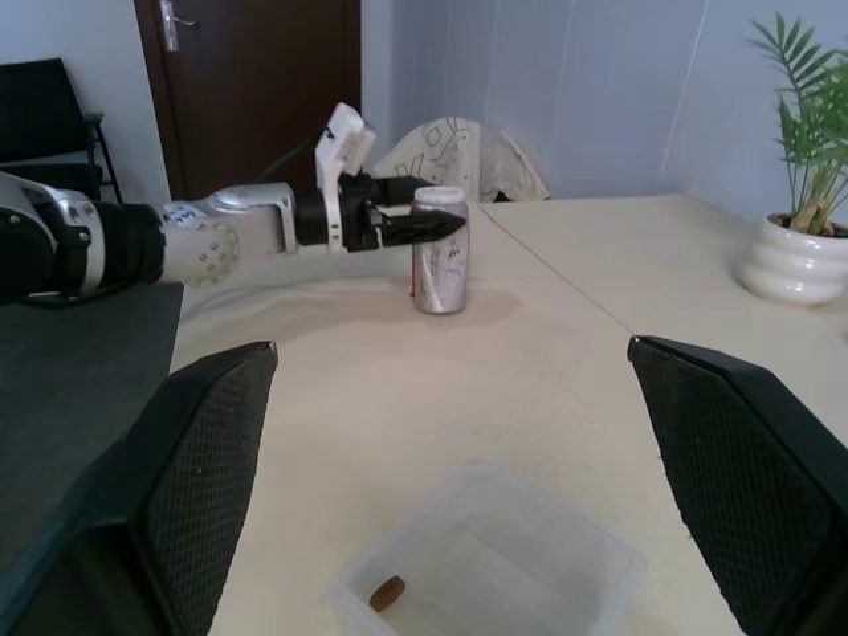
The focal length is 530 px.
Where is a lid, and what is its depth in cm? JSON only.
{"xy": [443, 195], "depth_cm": 43.4}
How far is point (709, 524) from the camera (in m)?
0.077
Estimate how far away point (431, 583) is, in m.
0.255
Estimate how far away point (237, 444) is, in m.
0.081
